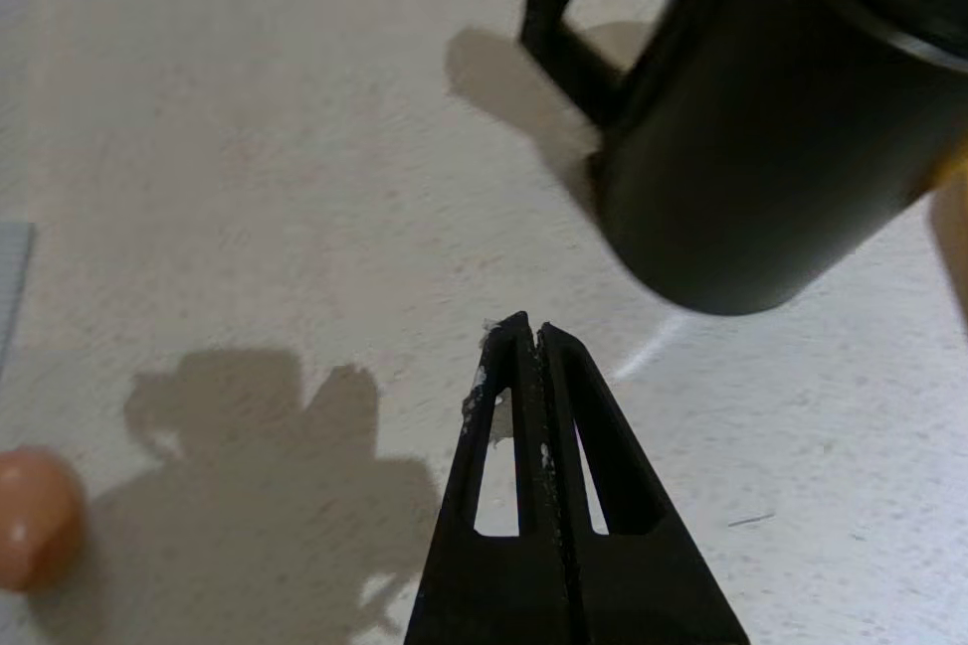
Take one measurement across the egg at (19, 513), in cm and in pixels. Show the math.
Actual size: about 6.0 cm
Opposite edges: (19, 448), (19, 591)
Apparent size = 591 - 448 = 143 px
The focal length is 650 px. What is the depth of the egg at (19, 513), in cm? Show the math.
Distance = focal length * actual size / apparent size = 650 * 6.0 / 143 = 27.3 cm
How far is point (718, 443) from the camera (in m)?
0.321
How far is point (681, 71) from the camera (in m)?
0.235
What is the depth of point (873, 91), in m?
0.182
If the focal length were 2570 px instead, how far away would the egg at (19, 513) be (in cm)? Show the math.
Distance = focal length * actual size / apparent size = 2570 * 6.0 / 143 = 107.8 cm
